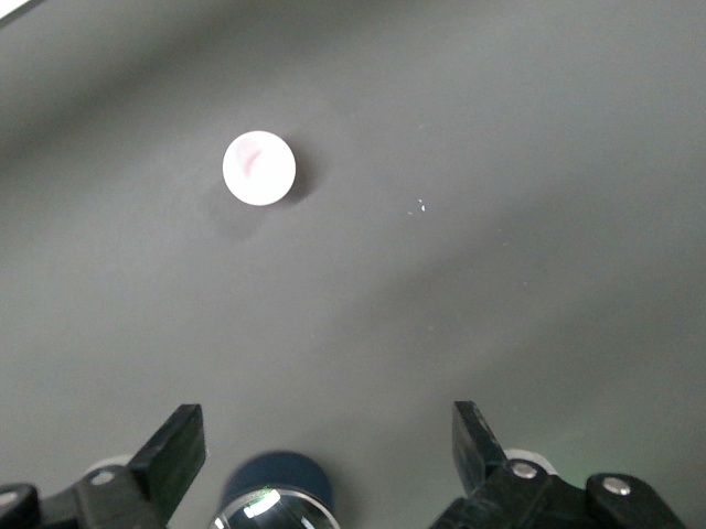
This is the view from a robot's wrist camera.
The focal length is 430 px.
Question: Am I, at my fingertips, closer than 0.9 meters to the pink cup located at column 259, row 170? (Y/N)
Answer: Y

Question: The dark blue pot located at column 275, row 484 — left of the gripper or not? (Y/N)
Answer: Y

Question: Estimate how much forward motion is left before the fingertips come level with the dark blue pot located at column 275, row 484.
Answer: 358 millimeters in the pointing direction.

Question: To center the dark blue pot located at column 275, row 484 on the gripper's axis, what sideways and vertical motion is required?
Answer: It's 94 millimeters left and 245 millimeters down.

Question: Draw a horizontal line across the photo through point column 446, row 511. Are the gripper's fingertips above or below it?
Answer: In the photo, the gripper's fingertips are above point column 446, row 511.

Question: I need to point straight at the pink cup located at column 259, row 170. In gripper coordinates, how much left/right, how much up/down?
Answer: It's 112 millimeters left and 153 millimeters up in the gripper's frame.

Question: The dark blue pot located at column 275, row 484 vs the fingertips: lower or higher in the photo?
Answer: The dark blue pot located at column 275, row 484 is lower in the photo.

